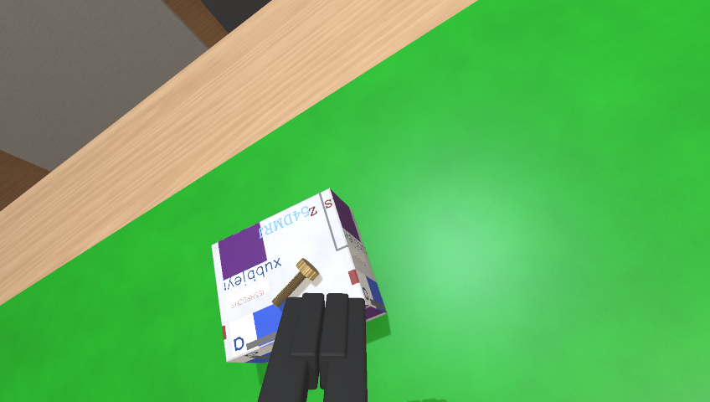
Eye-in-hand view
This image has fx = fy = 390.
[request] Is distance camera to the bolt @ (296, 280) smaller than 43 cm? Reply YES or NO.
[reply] YES
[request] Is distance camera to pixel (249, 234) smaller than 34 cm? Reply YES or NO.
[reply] YES
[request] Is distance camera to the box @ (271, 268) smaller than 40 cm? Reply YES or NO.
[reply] YES
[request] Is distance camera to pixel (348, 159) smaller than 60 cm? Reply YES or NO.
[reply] YES
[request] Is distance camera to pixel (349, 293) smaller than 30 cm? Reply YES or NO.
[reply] YES
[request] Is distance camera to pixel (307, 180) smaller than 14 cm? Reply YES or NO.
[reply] NO
